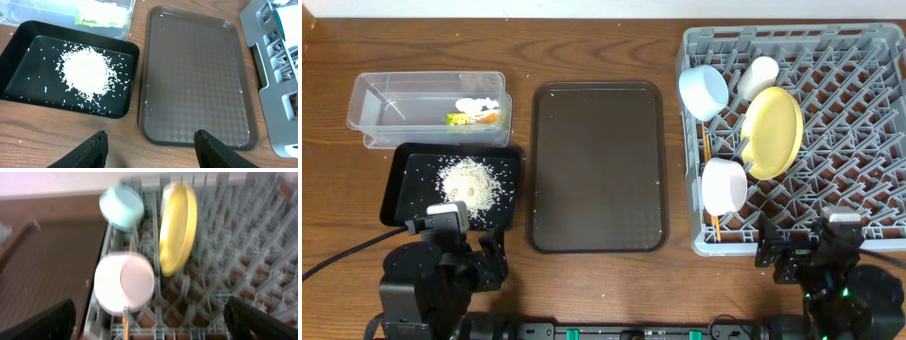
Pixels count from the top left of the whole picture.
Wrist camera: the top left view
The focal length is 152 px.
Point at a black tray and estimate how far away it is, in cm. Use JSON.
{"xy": [19, 70], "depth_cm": 33.1}
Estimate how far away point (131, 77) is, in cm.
37.4
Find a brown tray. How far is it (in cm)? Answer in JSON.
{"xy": [195, 70], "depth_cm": 42.0}
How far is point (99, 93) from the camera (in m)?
0.345
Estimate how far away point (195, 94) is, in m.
0.393
